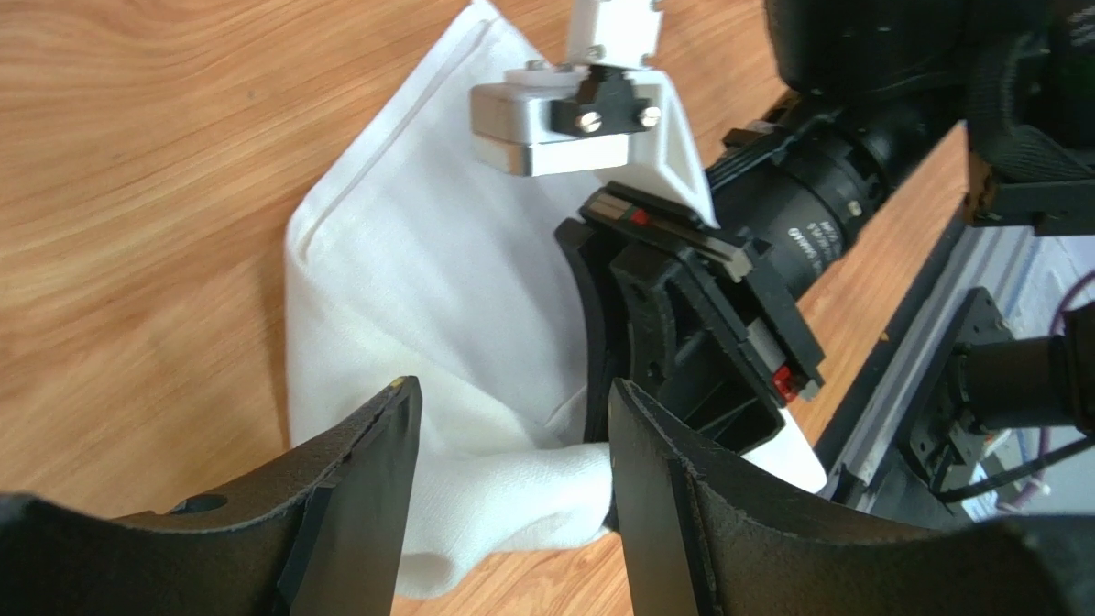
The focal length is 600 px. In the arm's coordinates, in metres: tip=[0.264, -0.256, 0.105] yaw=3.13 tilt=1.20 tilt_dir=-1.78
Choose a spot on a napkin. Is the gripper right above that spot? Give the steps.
Napkin: pixel (419, 262)
Spot straight below the gripper: (398, 429)
Error right in the picture ~ 0.003 m
Error up in the picture ~ 0.069 m
Picture right, in the arm's axes = (cos(yaw), sin(yaw)) = (cos(3.13), sin(3.13)) = (-1.000, 0.012)
Picture up, in the arm's axes = (-sin(yaw), cos(yaw)) = (-0.012, -1.000)
Move = error right * picture right + error up * picture up = 0.003 * (-1.000, 0.012) + 0.069 * (-0.012, -1.000) = (-0.004, -0.069) m
Goal = tip + move = (0.264, -0.256) + (-0.004, -0.069) = (0.260, -0.325) m
Distance to move = sqrt((-0.004)**2 + (-0.069)**2) = 0.069 m
Lined up (within 0.02 m)? 0.069 >= 0.02, so no
